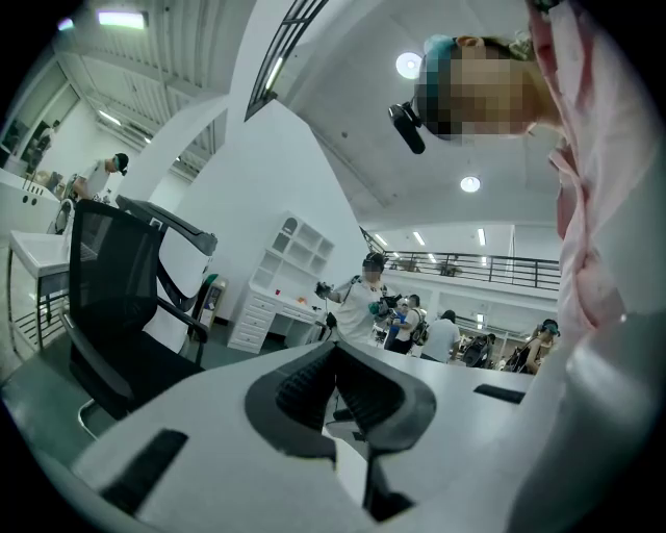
### When you look at this picture and think about how far things are from the camera, which would you say is nearer, the surface at column 378, row 122 or the surface at column 352, row 242? Reply in plain English.
Of the surface at column 378, row 122 and the surface at column 352, row 242, the camera is closer to the surface at column 352, row 242.

### camera to the surface at column 465, row 326 distance pls
Reply in plain English.
The estimated depth of the surface at column 465, row 326 from the camera is 4.71 m.

### I'd like to know which is nearer the camera: the surface at column 474, row 287 or the surface at column 284, row 208. Reply in plain English.
Comparing how far the surface at column 474, row 287 and the surface at column 284, row 208 are from the camera, the nearer is the surface at column 284, row 208.

